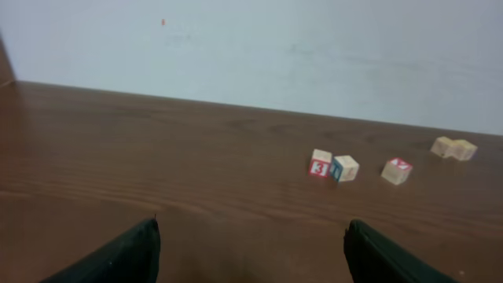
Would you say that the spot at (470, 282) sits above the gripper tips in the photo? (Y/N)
N
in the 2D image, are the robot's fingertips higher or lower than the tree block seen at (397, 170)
lower
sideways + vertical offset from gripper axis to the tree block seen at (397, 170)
0.230 metres right and 0.146 metres down
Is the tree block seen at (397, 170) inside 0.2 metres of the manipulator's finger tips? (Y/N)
N
